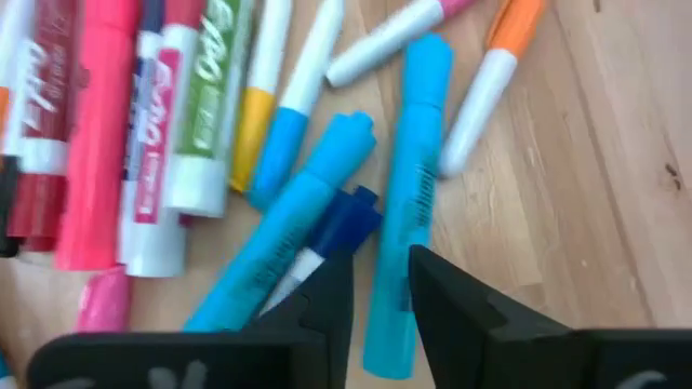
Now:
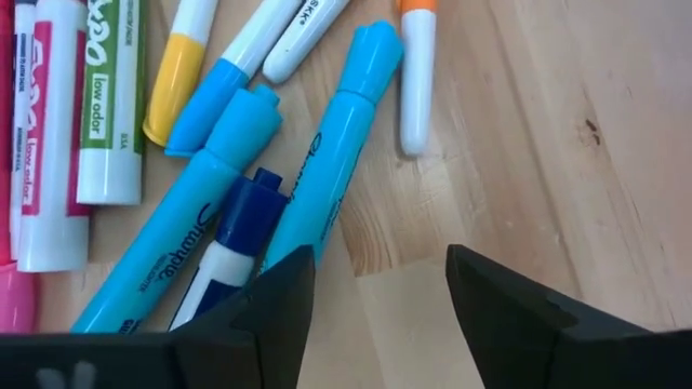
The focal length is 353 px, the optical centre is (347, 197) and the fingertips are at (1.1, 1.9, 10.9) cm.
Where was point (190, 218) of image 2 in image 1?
[287, 232]
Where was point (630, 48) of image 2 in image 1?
out of view
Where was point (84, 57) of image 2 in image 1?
[195, 71]
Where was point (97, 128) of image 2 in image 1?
[203, 137]
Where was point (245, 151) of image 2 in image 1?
[343, 172]
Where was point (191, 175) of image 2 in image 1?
[294, 194]
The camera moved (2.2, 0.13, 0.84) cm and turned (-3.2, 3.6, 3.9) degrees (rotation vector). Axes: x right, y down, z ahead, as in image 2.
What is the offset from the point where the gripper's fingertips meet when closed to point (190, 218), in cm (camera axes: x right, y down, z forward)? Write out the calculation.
Same point in image 1: (287, 232)
Lens distortion: small
Corrected for the turn = (287, 232) rotated by (3.2, -3.6, -3.9) degrees = (266, 217)
Parallax in x = 266 - 190 = 76 px
Pixels from centre = 266 - 347 = -81 px
Depth = (focal length · move right - pixels from centre · move ahead) / parallax = (353 · 2.2 - (-81) · 0.84) / 76 = (776.6 - (-68.04)) / 76 = 844.64 / 76 = 11.1 cm
Right of the camera = (x - centre x) · depth / focal length = (190 - 347) · 11.1 / 353 = -4.9 cm
Down from the camera = (y - centre y) · depth / focal length = (218 - 197) · 11.1 / 353 = 0.7 cm
Offset = (right, down, depth) - fingertips = (-4.9, 0.7, 11.1) - (1.1, 1.9, 10.9) = (-6.0, -1.2, 0.2) cm
Between the fingers? no
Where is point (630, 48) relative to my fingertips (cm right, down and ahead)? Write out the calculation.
Same point in image 1: out of view, so can't triangulate
Depth by eye ≈ 13.3 cm
Right of the camera ≈ 10.8 cm
Down from the camera ≈ -5.7 cm
Offset = (right, down, depth) - fingertips = (10.8, -5.7, 13.3) - (1.1, 1.9, 10.9) = (9.7, -7.6, 2.4) cm
Between the fingers? no
